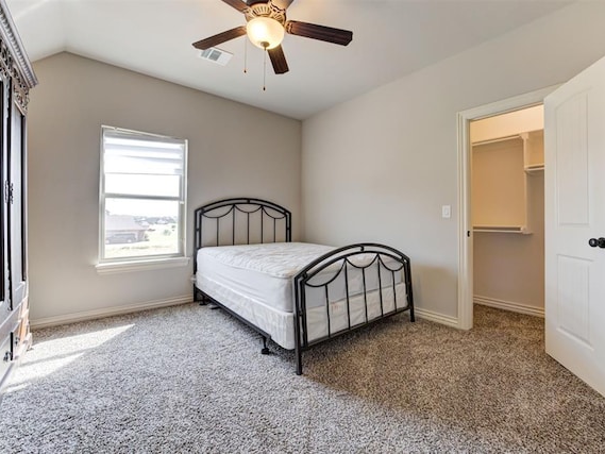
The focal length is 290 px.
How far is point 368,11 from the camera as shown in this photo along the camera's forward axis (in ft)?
7.28

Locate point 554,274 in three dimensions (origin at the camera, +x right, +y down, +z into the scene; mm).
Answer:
(1853, 352, 2159)

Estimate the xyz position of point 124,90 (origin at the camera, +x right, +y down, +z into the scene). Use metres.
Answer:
(-1.93, -1.47, 3.16)

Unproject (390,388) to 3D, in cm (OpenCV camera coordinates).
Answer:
(54, 99, 178)

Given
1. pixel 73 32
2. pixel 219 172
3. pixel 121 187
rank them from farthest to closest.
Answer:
1. pixel 219 172
2. pixel 121 187
3. pixel 73 32

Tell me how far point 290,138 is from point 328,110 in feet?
2.38

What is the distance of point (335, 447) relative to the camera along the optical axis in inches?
52.5

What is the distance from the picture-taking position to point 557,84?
2226 mm

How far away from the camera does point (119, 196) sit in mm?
3133

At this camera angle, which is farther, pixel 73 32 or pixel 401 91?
pixel 401 91

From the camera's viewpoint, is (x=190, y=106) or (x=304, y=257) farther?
(x=190, y=106)

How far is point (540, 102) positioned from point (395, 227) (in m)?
1.63

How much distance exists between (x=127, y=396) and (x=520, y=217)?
401 centimetres

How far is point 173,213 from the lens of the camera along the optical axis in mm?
3532

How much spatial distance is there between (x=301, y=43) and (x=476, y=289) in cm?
343

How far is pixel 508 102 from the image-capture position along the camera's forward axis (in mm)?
2469

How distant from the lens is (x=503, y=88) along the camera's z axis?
2514 mm

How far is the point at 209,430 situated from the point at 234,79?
3.29 m

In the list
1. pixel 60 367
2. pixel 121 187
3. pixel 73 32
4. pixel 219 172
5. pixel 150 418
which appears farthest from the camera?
pixel 219 172

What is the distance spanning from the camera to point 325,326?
7.03ft

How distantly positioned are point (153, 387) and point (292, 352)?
3.18 feet

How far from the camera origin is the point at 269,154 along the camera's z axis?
430 cm

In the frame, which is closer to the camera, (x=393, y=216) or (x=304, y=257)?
(x=304, y=257)
